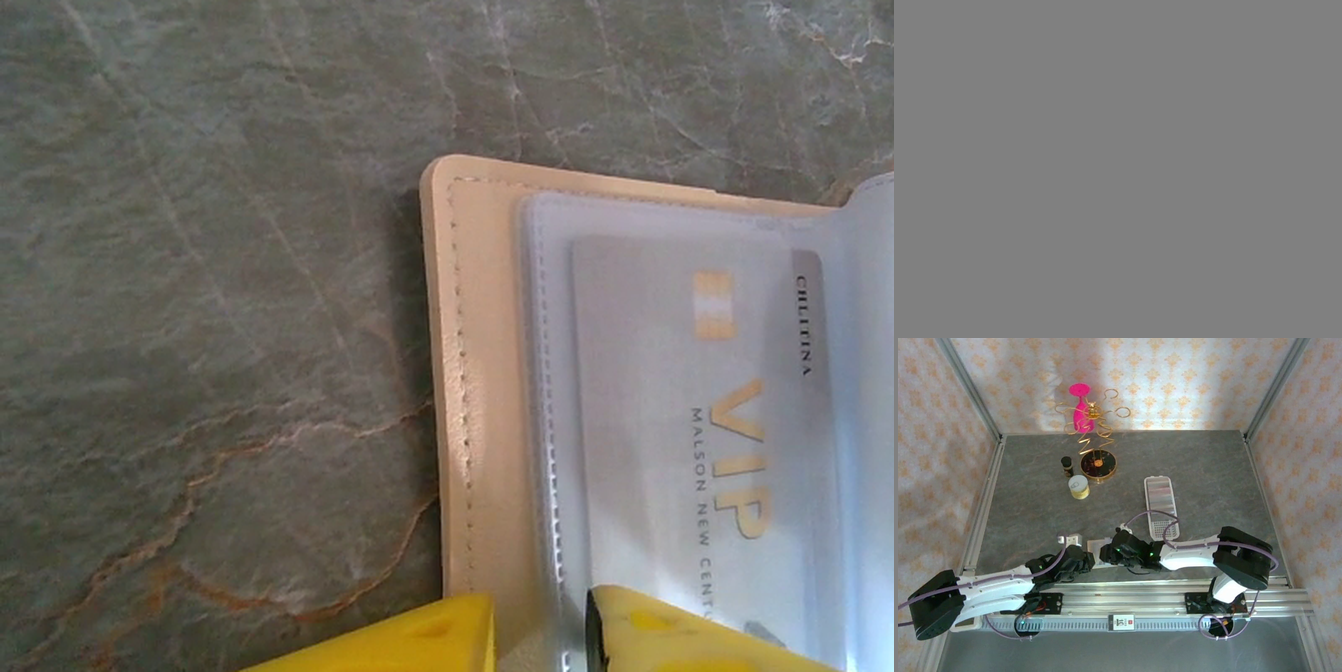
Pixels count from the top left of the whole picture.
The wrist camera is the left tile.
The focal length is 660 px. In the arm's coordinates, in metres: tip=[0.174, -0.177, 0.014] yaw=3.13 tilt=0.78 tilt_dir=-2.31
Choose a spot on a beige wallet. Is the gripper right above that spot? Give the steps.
Beige wallet: at (478, 396)
Where the gripper would land: (535, 624)
Gap right in the picture ≈ -0.008 m
Gap up in the picture ≈ 0.033 m
Picture right, in the arm's axes = (cos(yaw), sin(yaw)) = (cos(3.13), sin(3.13)) = (-1.000, 0.012)
Picture up, in the arm's axes = (-sin(yaw), cos(yaw)) = (-0.012, -1.000)
Move = gap right × picture right + gap up × picture up = -0.008 × (-1.000, 0.012) + 0.033 × (-0.012, -1.000) = (0.008, -0.033) m
Target = tip + move = (0.174, -0.177) + (0.008, -0.033) = (0.182, -0.210) m
Length of the move = √(0.008² + (-0.033)²) = 0.034 m
Lined up (within 0.02 m)? 0.034 ≥ 0.02, so no
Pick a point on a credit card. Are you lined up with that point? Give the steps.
Credit card: at (705, 413)
Where the gripper would land: (535, 624)
Gap right in the picture ≈ 0.031 m
Gap up in the picture ≈ 0.030 m
Picture right, in the arm's axes = (cos(yaw), sin(yaw)) = (cos(3.13), sin(3.13)) = (-1.000, 0.012)
Picture up, in the arm's axes = (-sin(yaw), cos(yaw)) = (-0.012, -1.000)
Move = gap right × picture right + gap up × picture up = 0.031 × (-1.000, 0.012) + 0.030 × (-0.012, -1.000) = (-0.031, -0.030) m
Target = tip + move = (0.174, -0.177) + (-0.031, -0.030) = (0.143, -0.207) m
Length of the move = √((-0.031)² + (-0.030)²) = 0.043 m
Lined up (within 0.02 m)? 0.043 ≥ 0.02, so no
